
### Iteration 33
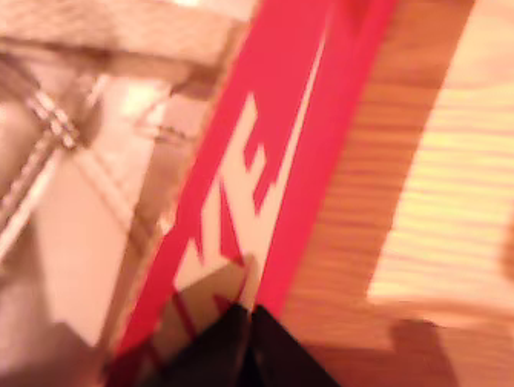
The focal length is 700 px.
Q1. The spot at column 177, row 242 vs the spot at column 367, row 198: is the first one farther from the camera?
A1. No.


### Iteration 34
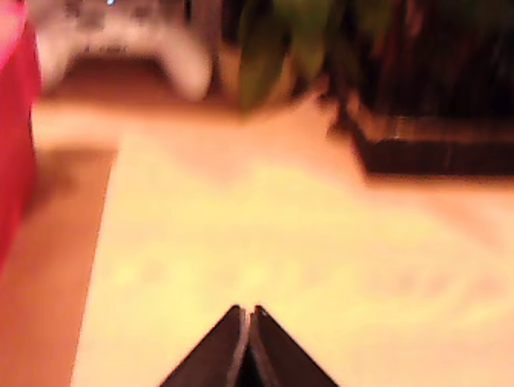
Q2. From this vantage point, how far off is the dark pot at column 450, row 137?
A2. Roughly 17.4 inches.

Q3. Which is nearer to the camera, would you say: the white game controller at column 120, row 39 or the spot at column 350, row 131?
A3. The spot at column 350, row 131, by the look of it.

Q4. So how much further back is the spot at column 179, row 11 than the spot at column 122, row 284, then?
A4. 8.4 inches more distance.

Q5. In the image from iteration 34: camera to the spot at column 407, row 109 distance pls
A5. That's 20.2 inches.

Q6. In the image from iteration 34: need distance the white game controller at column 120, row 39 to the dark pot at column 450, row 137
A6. Approximately 10.9 inches.


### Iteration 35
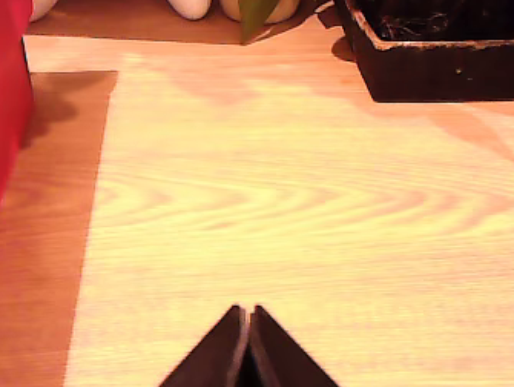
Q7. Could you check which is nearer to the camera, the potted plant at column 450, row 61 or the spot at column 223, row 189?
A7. The spot at column 223, row 189 is closer to the camera.

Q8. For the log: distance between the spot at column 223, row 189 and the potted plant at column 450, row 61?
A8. Looks like 6.6 inches.

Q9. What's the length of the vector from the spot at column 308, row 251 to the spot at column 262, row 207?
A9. I get 1.5 inches.


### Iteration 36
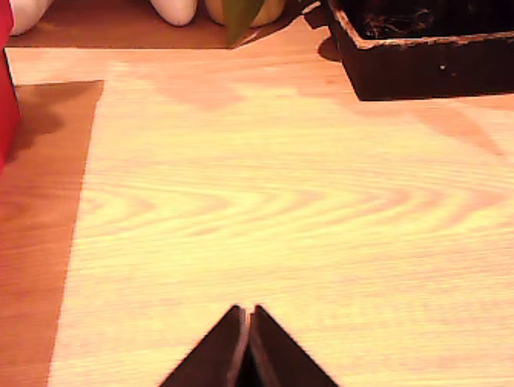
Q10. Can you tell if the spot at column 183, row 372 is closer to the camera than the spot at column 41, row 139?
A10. Yes.

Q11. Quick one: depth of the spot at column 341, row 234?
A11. Roughly 13.5 inches.

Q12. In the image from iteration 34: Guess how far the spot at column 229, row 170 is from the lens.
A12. The depth is 18.5 inches.

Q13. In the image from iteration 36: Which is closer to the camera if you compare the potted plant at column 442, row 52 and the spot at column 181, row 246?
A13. The nearer one is the spot at column 181, row 246.

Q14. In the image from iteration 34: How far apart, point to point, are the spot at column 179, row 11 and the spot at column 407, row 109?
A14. Close to 8.2 inches.

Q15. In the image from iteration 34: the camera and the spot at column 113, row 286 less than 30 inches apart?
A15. Yes.

